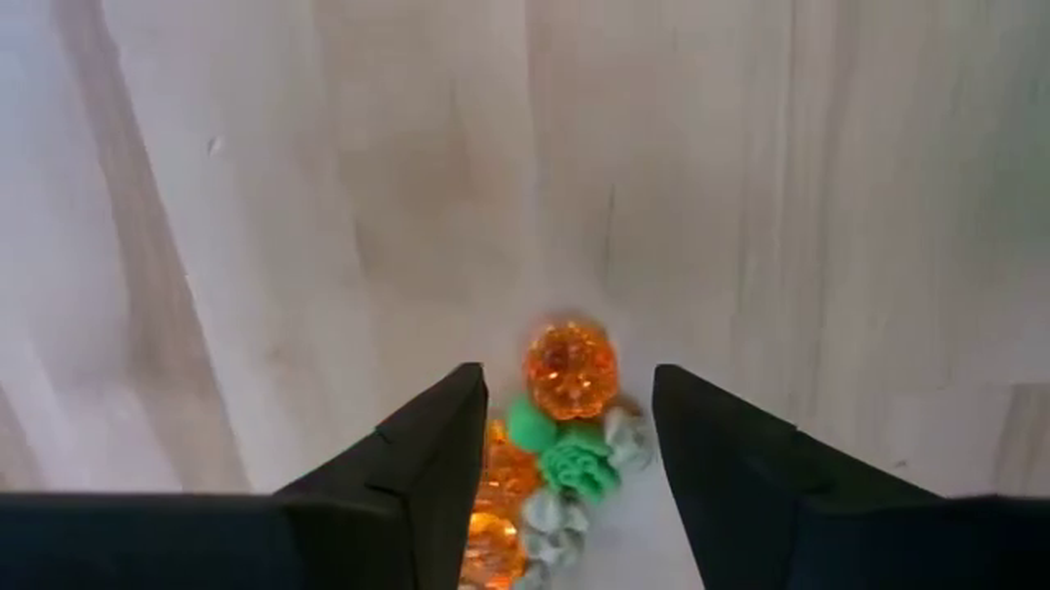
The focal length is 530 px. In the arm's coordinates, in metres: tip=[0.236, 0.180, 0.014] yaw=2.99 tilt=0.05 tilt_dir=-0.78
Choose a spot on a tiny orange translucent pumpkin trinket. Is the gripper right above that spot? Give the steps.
Tiny orange translucent pumpkin trinket: at (570, 358)
Going straight down, the gripper lands at: (572, 343)
Gap right in the picture ~ 0.000 m
Gap up in the picture ~ -0.004 m
Picture right, in the arm's axes = (cos(yaw), sin(yaw)) = (cos(2.99), sin(2.99)) = (-0.989, 0.151)
Picture up, in the arm's axes = (-sin(yaw), cos(yaw)) = (-0.151, -0.989)
Move = gap right * picture right + gap up * picture up = 0.000 * (-0.989, 0.151) + (-0.004) * (-0.151, -0.989) = (0.001, 0.004) m
New position = tip + move = (0.236, 0.180) + (0.001, 0.004) = (0.237, 0.184) m
Length of the move = sqrt(0.001**2 + 0.004**2) = 0.004 m
Lined up (within 0.02 m)? 0.004 < 0.02, so yes
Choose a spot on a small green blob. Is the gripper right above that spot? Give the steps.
Small green blob: at (530, 426)
Going straight down, the gripper lands at: (572, 343)
Gap right in the picture ~ -0.011 m
Gap up in the picture ~ -0.022 m
Picture right, in the arm's axes = (cos(yaw), sin(yaw)) = (cos(2.99), sin(2.99)) = (-0.989, 0.151)
Picture up, in the arm's axes = (-sin(yaw), cos(yaw)) = (-0.151, -0.989)
Move = gap right * picture right + gap up * picture up = -0.011 * (-0.989, 0.151) + (-0.022) * (-0.151, -0.989) = (0.014, 0.020) m
New position = tip + move = (0.236, 0.180) + (0.014, 0.020) = (0.250, 0.200) m
Length of the move = sqrt(0.014**2 + 0.020**2) = 0.024 m
Lined up (within 0.02 m)? 0.024 >= 0.02, so no
